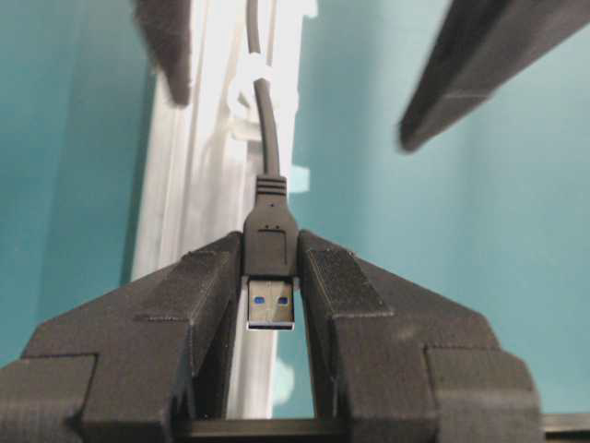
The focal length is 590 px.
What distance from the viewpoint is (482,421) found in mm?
68

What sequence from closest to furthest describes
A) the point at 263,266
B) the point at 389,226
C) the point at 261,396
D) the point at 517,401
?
1. the point at 517,401
2. the point at 263,266
3. the point at 261,396
4. the point at 389,226

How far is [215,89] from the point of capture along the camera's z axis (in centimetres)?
26.4

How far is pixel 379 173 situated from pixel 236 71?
81 mm

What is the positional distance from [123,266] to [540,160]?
0.203 metres

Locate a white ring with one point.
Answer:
[248, 87]

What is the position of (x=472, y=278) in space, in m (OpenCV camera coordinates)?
(0.087, 0.027, 0.270)

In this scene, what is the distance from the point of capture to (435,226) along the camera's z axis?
273 mm

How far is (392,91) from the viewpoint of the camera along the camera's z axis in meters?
0.286

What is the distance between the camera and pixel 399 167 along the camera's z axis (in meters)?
0.278

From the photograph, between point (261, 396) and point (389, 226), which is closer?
point (261, 396)

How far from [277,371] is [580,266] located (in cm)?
15.1

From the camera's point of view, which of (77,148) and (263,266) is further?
(77,148)

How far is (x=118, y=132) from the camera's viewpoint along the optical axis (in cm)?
27.0

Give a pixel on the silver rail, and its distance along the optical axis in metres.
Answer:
(211, 185), 0.256 metres

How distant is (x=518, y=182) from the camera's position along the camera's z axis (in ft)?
0.925

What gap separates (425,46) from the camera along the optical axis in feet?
0.961

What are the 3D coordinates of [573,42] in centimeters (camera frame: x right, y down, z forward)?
(15.0, -9.1, 30.1)

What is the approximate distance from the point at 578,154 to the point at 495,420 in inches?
10.10
